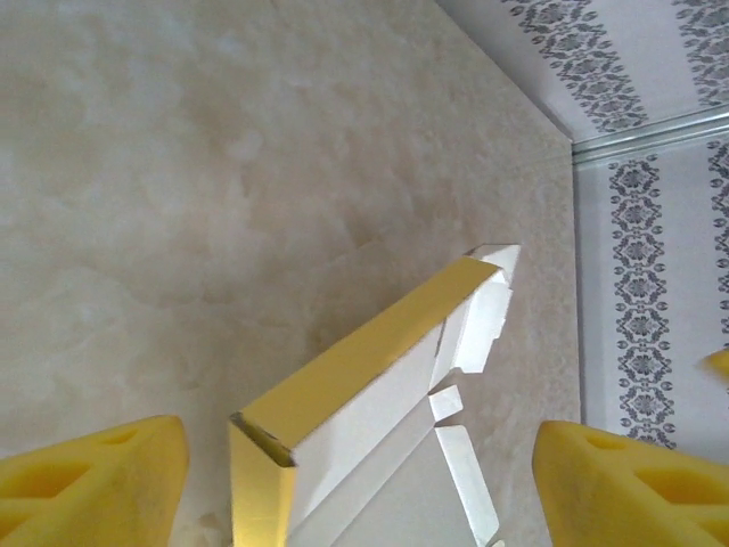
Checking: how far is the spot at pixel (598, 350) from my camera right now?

72.3 cm

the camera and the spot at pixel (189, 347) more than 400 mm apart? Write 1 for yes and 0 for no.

0

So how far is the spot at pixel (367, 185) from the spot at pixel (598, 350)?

57.7 cm

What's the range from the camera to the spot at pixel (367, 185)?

33.7 cm

